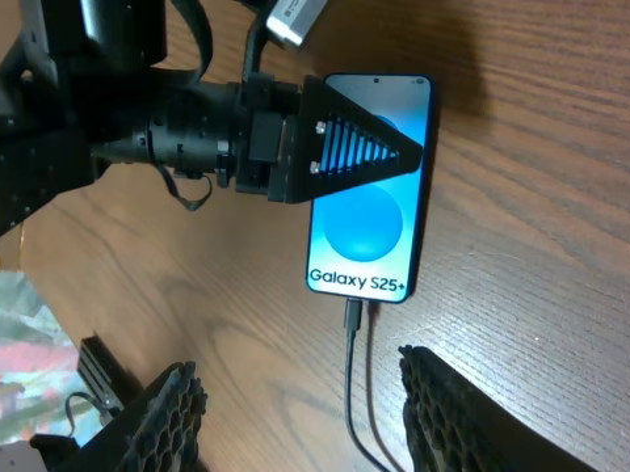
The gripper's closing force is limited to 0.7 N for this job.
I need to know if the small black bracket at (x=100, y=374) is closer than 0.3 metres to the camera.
no
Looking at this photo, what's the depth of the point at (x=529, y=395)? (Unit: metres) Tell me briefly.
Approximately 0.265 metres.
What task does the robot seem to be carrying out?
The robot seems to be reaching over a plugged-in smartphone, perhaps to touch it or pick it up.
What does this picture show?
A black robot arm with a slotted gripper hangs over a smartphone lying on a wood-grain table with a cable plugged into it, and dark textured gripper fingers show at the bottom edge.
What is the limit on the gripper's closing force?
The closing force is limited to 0.7 N.
